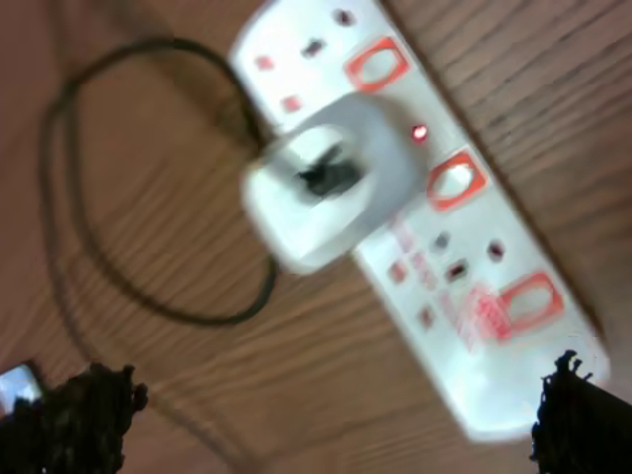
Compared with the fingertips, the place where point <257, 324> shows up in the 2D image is higher.
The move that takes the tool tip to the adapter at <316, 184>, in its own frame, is 0.8 cm to the left, 2.4 cm up and 7.4 cm forward.
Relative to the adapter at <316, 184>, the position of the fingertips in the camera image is lower.
